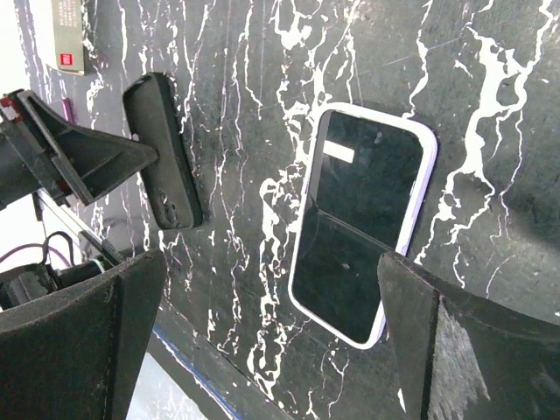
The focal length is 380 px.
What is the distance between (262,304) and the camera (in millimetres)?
335

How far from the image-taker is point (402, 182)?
0.20 m

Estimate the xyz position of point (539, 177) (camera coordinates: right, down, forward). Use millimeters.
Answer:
(117, -15, 167)

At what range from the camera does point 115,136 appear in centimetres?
35.1

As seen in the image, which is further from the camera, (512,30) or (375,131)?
(375,131)

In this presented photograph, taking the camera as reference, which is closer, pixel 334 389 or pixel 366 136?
pixel 366 136

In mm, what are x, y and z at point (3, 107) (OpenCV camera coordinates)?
(-211, -78, 293)

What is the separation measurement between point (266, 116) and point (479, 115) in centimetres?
14.5

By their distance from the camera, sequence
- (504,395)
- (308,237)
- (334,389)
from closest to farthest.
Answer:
(504,395)
(308,237)
(334,389)

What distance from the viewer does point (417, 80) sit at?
0.19m

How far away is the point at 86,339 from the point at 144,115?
1.078 feet

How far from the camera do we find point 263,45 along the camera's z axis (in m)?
0.26

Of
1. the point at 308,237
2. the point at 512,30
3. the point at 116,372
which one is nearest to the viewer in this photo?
the point at 116,372

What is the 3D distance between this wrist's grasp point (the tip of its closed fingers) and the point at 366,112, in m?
0.11

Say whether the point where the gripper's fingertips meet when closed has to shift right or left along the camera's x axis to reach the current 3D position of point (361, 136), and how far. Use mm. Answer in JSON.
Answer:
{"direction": "right", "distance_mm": 50}

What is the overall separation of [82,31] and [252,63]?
0.29 meters

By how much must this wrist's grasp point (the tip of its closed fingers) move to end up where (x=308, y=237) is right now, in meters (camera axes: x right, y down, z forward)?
(0.023, 0.000, 0.111)

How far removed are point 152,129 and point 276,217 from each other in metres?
0.17

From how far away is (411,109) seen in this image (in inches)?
7.89

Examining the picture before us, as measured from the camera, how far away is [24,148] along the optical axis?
0.974 feet

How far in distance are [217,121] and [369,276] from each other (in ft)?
0.58

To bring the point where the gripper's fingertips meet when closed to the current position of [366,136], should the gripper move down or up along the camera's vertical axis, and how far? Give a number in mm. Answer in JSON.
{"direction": "up", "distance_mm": 60}

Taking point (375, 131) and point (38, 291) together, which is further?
point (38, 291)

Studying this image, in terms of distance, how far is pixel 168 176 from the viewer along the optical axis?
14.97 inches

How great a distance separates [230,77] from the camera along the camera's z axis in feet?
0.96

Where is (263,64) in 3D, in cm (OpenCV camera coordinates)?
(-1.1, -10.1, 26.5)

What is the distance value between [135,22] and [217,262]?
242mm
